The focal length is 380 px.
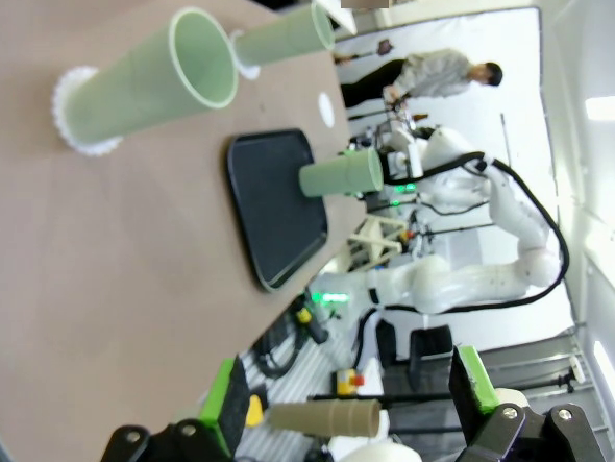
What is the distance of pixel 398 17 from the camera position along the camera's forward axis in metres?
3.593

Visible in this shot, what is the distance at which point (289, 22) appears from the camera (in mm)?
563

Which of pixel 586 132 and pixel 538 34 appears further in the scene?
pixel 586 132

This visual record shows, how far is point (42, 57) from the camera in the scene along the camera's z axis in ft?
0.906

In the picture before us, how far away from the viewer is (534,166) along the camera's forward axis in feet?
9.989

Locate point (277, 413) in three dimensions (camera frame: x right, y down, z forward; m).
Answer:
(-0.079, 0.459, 0.876)

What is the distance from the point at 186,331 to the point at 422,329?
3.263m

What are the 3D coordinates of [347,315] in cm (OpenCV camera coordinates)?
(12.7, 26.9, 117.6)

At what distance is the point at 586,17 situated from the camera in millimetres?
2070

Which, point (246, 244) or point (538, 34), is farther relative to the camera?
point (538, 34)

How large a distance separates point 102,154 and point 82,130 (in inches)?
1.94

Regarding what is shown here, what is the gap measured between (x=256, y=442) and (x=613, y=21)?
311.7 centimetres

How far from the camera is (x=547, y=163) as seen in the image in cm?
301.8

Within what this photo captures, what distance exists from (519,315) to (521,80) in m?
2.518

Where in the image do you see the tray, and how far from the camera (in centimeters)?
(275, 202), 70.2 centimeters

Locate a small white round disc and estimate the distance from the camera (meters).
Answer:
(324,106), 1.035 meters

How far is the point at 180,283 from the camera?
0.449 metres

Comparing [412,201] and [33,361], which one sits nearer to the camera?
[33,361]

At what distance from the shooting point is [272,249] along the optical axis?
669 millimetres
